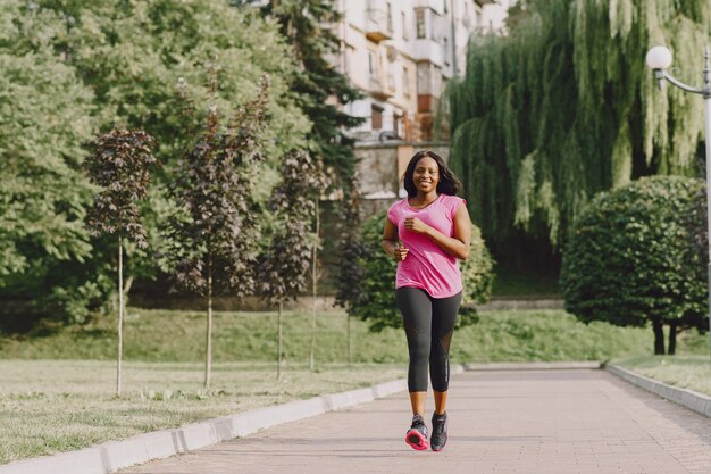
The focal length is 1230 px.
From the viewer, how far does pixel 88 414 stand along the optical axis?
11.3 metres

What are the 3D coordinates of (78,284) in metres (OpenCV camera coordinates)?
(-8.63, 1.49, 38.50)

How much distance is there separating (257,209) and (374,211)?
432 inches

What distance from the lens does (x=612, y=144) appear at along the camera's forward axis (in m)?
35.9

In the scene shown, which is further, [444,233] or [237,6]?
[237,6]

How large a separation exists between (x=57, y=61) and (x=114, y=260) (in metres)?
7.33

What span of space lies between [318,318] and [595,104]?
11144mm

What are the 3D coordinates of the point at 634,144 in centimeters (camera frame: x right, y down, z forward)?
(822, -271, 3641)

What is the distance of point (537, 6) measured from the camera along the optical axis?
39281 millimetres

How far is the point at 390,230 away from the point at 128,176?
806 cm

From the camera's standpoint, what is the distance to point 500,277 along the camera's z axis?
4475cm

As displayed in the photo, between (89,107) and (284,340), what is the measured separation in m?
9.73

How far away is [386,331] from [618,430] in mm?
26285

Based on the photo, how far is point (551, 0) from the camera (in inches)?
1491

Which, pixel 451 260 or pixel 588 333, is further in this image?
pixel 588 333

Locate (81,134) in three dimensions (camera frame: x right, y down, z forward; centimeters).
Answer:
(-684, -255, 3077)

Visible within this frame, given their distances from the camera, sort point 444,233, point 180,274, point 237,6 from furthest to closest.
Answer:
point 237,6
point 180,274
point 444,233

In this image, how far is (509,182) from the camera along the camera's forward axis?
128 ft

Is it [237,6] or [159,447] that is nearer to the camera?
[159,447]

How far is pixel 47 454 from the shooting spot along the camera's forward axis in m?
7.82

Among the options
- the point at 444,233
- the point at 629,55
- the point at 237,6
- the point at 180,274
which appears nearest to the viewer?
the point at 444,233

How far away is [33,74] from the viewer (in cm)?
3005

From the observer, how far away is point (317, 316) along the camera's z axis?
40.1 m
